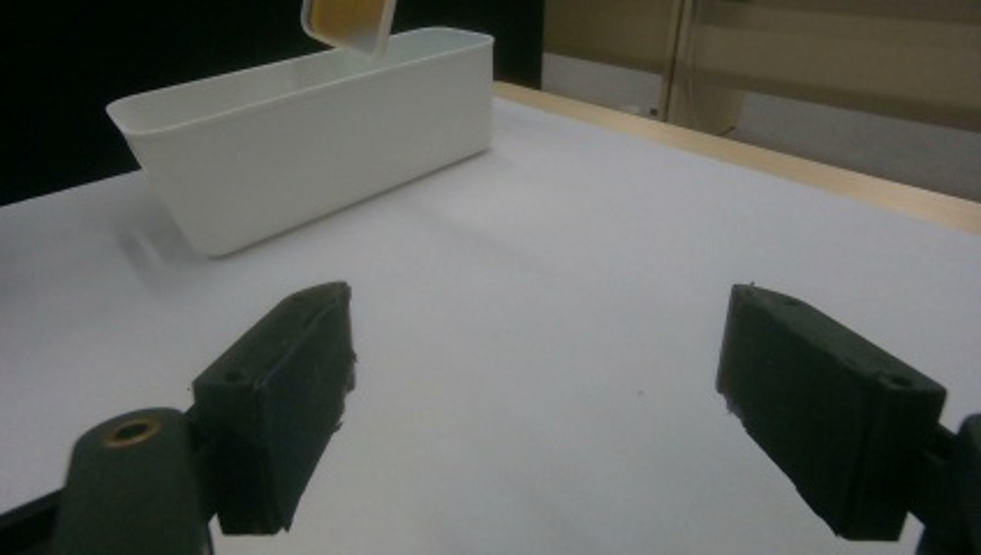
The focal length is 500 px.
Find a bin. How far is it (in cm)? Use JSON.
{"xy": [313, 128], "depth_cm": 33.2}
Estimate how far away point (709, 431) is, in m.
0.21
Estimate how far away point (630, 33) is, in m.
1.58
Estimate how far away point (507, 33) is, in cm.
115.9
